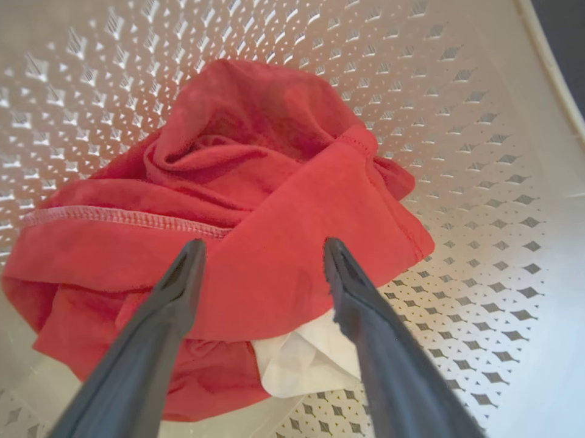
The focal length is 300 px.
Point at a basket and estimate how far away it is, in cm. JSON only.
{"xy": [484, 201], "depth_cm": 17.8}
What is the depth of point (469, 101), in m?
0.15
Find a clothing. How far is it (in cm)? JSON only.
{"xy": [228, 182], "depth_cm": 14.6}
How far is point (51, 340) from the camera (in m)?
0.13
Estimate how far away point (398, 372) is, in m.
0.06
